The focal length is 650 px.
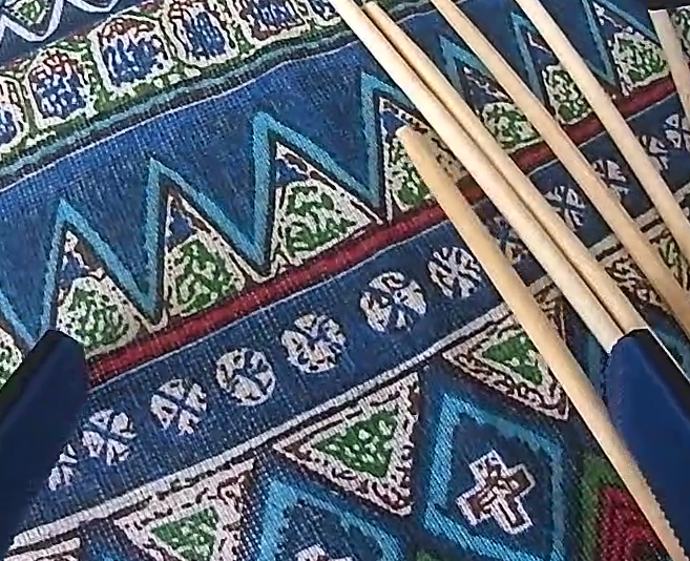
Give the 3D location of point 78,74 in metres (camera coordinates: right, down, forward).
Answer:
(-0.065, -0.048, 0.141)

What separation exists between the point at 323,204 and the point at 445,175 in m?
0.026

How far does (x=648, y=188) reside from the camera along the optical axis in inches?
5.29

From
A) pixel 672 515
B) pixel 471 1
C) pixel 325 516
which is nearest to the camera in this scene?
pixel 672 515

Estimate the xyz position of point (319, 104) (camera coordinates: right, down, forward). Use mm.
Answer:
(-6, -39, 142)

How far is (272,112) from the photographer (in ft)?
0.463

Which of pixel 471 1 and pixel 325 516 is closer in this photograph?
pixel 325 516

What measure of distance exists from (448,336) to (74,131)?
3.74 inches

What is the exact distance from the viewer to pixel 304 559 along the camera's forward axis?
0.110m

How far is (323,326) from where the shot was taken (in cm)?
12.6

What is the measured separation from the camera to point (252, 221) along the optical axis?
13.3 cm

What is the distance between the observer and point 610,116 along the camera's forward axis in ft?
0.459

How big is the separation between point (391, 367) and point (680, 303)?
2.47 inches

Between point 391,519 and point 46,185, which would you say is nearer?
point 391,519

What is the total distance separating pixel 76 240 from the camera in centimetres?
13.1

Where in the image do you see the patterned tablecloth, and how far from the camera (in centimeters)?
(29, 144), 13.7 centimeters

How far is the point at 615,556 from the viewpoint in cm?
10.9

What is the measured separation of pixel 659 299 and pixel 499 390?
1.62 inches
